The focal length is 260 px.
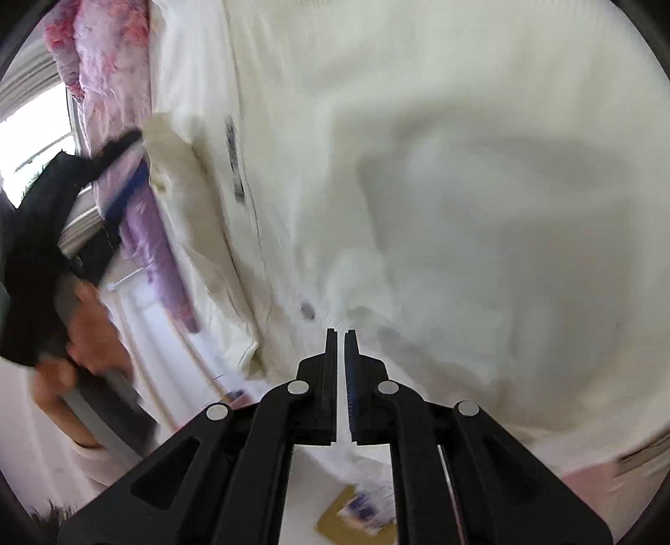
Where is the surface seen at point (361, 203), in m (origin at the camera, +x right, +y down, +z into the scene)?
(0.015, -0.040, 0.142)

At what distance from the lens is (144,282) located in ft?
7.605

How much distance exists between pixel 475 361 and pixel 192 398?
7.053 ft

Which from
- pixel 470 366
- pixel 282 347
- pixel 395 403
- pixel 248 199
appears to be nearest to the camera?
pixel 395 403

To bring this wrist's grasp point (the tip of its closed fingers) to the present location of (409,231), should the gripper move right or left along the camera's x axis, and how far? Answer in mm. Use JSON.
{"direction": "right", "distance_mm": 37}

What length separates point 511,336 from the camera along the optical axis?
0.353 feet

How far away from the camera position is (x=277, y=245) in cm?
23.5

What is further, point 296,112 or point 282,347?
point 282,347

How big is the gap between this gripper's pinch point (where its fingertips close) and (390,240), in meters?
0.063

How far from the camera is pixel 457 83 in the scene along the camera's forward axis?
2.87 inches

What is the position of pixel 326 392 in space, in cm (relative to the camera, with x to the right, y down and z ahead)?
(-0.3, 4.1, 8.2)

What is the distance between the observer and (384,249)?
0.146 m

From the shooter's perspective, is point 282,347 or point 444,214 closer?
point 444,214

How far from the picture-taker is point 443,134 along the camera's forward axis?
89mm

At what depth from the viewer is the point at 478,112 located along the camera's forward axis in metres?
0.074

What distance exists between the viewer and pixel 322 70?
11.1cm

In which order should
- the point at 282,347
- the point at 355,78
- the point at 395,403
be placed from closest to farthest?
the point at 395,403 < the point at 355,78 < the point at 282,347

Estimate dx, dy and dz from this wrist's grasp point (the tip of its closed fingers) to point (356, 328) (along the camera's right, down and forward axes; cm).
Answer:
(1.7, 0.9, 8.1)

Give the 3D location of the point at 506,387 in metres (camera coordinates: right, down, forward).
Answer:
(0.111, 0.074, 0.128)

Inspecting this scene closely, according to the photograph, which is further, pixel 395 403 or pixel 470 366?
pixel 470 366

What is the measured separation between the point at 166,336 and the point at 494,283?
2.542m

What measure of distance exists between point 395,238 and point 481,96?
8.6cm

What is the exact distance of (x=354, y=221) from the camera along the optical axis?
0.154m

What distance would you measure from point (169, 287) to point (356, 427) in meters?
1.047

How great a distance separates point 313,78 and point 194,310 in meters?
1.135

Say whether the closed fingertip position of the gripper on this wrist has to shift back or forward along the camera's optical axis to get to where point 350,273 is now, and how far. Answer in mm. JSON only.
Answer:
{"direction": "forward", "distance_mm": 52}

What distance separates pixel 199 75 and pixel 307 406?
0.293m
